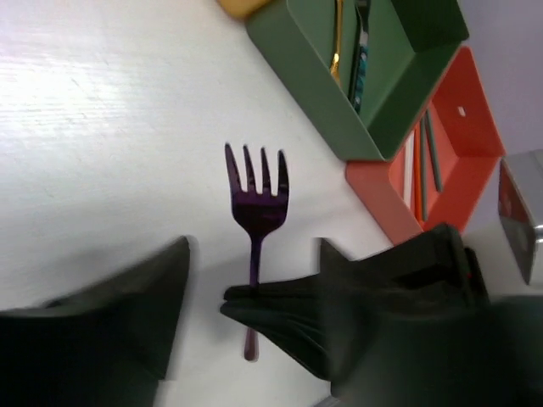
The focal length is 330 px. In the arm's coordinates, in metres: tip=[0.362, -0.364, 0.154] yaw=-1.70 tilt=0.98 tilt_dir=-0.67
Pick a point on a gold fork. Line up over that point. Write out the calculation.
Gold fork: at (337, 35)
Where the gripper would land: (151, 215)
Error right in the picture: about 0.193 m
Error up in the picture: about 0.177 m
Picture right, in the arm's axes = (cos(yaw), sin(yaw)) = (cos(-1.70), sin(-1.70)) = (-0.129, -0.992)
Picture up, in the arm's axes = (-sin(yaw), cos(yaw)) = (0.992, -0.129)
Move = error right * picture right + error up * picture up = 0.193 * (-0.129, -0.992) + 0.177 * (0.992, -0.129) = (0.151, -0.214) m
Target = tip + move = (0.362, -0.364) + (0.151, -0.214) = (0.513, -0.578) m
Distance to move = sqrt(0.151^2 + (-0.214)^2) = 0.262 m
Lined up to begin with (within 0.02 m)? 0.262 >= 0.02, so no
